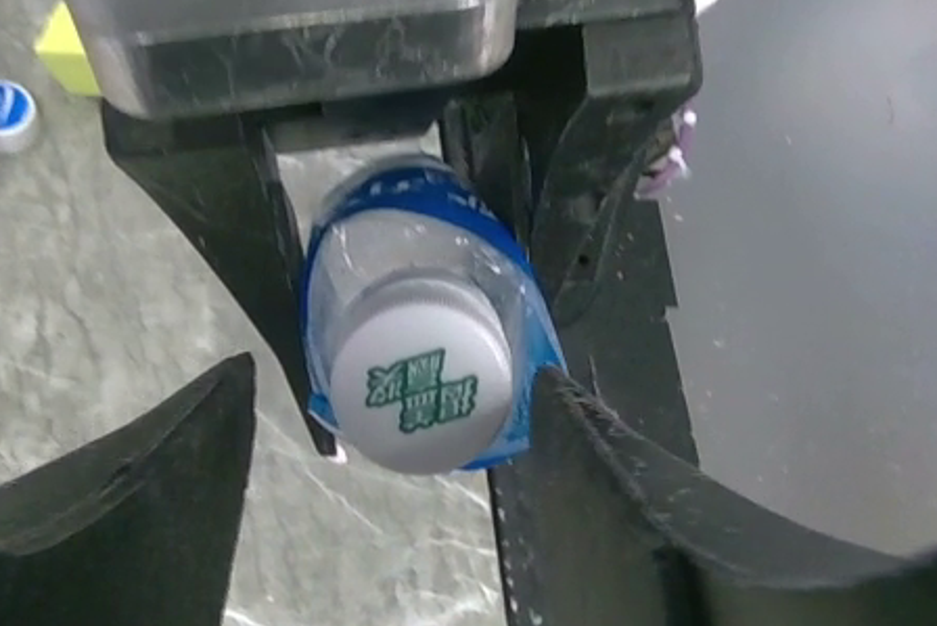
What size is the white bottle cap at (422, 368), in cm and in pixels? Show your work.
Actual span ≈ 3.2 cm
Endpoints: (422, 275), (422, 474)
Span in the image = 474 - 275 = 199 px
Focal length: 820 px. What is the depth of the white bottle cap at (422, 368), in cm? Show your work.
Distance from the camera = focal length × actual span / span in the image = 820 × 3.2 / 199 = 13.2 cm
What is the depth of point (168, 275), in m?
0.39
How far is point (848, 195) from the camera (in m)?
0.53
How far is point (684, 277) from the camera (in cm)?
46.9
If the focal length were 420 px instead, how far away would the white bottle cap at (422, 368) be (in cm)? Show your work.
Distance from the camera = focal length × actual span / span in the image = 420 × 3.2 / 199 = 6.8 cm
